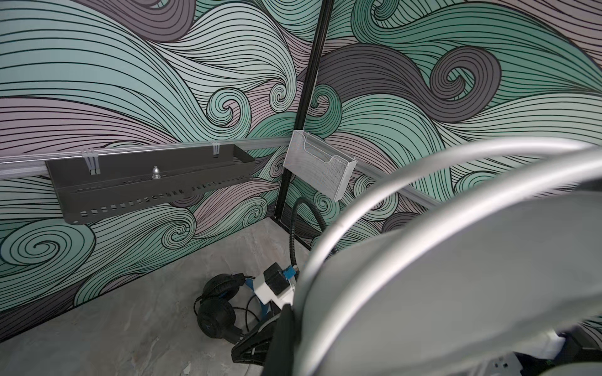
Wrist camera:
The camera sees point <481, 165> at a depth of 58 cm.
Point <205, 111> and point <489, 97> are 75 cm apart.
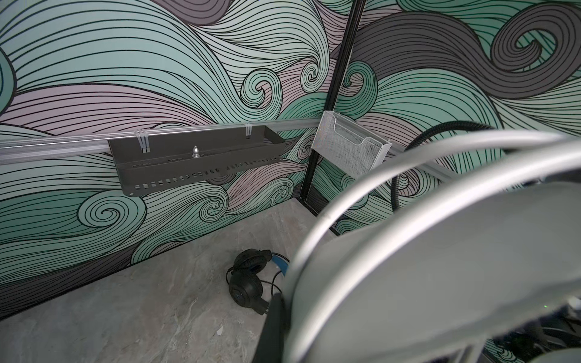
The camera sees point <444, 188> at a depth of 5 cm.
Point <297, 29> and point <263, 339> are 73 cm apart.
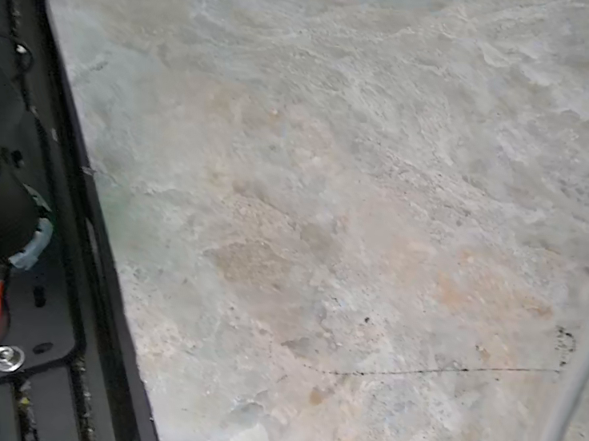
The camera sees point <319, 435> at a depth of 37 cm.
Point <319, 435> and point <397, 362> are 7 cm apart.
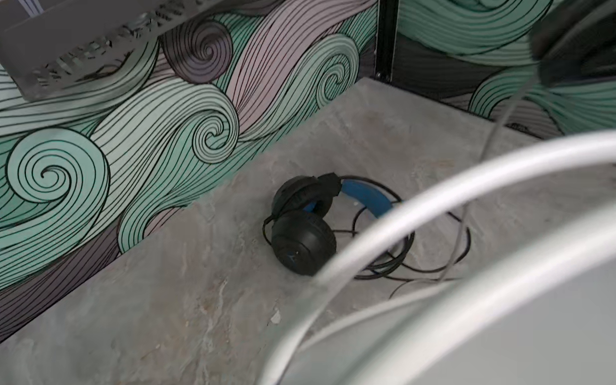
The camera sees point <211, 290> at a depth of 53 cm.
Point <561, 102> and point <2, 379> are 108 cm apart.
